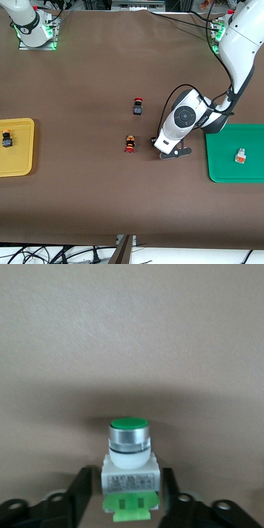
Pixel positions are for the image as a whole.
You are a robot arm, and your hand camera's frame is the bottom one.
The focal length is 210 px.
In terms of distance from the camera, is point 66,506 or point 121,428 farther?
point 121,428

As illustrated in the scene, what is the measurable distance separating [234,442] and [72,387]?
126 millimetres

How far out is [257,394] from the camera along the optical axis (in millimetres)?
154

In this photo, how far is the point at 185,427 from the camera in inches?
6.12

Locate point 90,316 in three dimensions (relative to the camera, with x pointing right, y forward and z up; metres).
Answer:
(-0.027, 0.141, 0.052)

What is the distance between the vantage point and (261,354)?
149mm

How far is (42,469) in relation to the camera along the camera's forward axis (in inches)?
6.15

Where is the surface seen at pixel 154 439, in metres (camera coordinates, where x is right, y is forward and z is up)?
(0.017, 0.156, -0.032)

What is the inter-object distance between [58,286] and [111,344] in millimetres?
49

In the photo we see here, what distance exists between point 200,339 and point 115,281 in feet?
0.224

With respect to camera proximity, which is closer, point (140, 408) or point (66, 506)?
point (66, 506)

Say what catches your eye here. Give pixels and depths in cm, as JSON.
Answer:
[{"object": "green cap", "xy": [130, 423], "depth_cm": 14.0}]

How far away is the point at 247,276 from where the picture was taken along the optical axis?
0.141 metres

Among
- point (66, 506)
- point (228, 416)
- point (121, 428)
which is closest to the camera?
point (66, 506)

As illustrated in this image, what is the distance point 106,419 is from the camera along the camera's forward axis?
6.00 inches

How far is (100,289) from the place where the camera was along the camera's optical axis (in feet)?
0.455

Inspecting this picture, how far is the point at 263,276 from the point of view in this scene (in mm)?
141

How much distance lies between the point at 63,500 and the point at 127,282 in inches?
5.36
